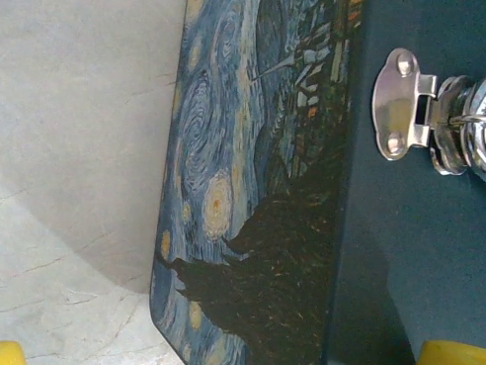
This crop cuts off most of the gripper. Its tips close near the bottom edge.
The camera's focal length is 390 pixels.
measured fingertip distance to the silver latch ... 0.075 metres
